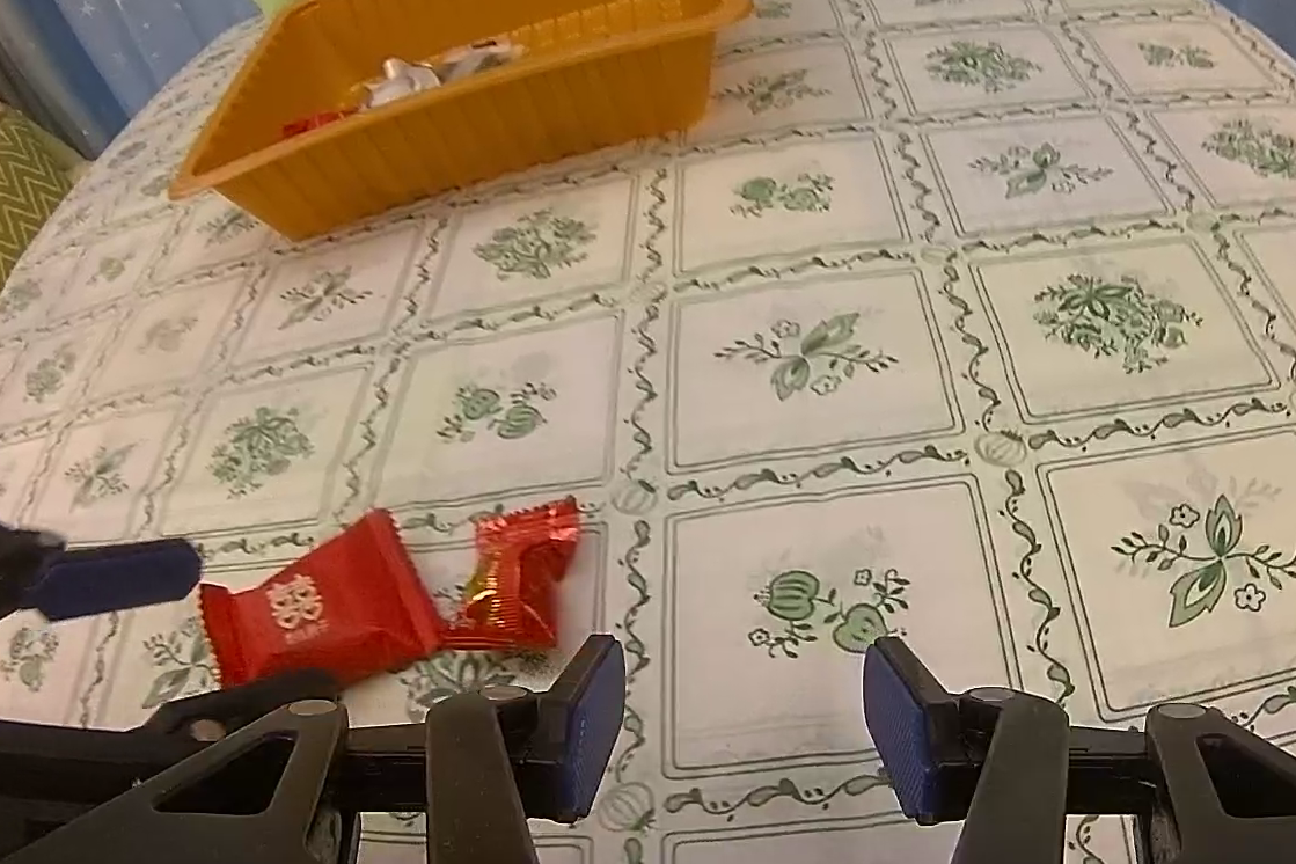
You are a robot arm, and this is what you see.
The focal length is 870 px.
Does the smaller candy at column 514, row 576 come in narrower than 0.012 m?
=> No
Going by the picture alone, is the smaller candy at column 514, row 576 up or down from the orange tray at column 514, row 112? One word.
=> Down
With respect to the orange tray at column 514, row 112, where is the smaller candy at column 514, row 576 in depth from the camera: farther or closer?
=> Closer
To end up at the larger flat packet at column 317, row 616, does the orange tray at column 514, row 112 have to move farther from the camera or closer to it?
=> Closer
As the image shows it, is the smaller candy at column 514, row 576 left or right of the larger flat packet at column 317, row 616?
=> Right
